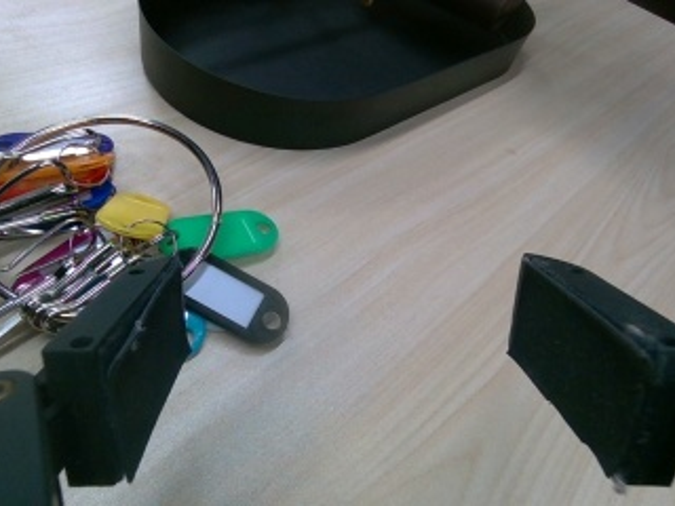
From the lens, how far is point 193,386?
0.14 m

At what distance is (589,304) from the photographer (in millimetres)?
78

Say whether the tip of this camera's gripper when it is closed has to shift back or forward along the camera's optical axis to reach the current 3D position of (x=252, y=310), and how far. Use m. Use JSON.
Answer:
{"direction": "forward", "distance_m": 0.044}

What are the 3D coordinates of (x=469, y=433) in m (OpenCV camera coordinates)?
(0.045, 0.062, 0.161)

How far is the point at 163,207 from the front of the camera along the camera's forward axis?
176 mm

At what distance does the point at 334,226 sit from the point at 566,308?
12.8 cm

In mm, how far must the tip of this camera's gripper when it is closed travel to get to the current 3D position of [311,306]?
63

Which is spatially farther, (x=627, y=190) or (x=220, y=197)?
(x=627, y=190)

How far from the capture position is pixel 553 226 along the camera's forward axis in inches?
9.53

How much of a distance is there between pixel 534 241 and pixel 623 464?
173 millimetres

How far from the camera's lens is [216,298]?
0.509 feet

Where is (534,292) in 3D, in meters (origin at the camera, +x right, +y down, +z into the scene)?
(0.038, 0.008, 0.092)

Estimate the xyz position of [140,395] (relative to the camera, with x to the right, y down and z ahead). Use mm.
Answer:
(-33, 24, 74)

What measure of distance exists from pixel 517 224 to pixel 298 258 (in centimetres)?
11.8

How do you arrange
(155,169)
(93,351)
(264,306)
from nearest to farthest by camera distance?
(93,351)
(264,306)
(155,169)

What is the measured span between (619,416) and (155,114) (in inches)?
8.49

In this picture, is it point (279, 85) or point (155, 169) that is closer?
point (155, 169)

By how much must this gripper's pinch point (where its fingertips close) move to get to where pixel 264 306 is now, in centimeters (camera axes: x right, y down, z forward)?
(-2.7, 1.1, 4.6)

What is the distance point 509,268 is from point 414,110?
107mm

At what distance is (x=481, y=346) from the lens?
0.18 metres

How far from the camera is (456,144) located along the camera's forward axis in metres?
0.27

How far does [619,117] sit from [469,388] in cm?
26.9

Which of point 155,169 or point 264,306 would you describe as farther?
point 155,169

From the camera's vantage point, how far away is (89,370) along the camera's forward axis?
0.202 ft

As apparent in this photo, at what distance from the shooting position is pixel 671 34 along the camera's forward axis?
1.589 feet

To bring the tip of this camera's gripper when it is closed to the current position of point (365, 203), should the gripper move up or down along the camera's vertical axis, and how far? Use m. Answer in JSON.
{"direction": "up", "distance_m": 0.031}

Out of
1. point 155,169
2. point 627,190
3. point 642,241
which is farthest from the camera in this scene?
point 627,190
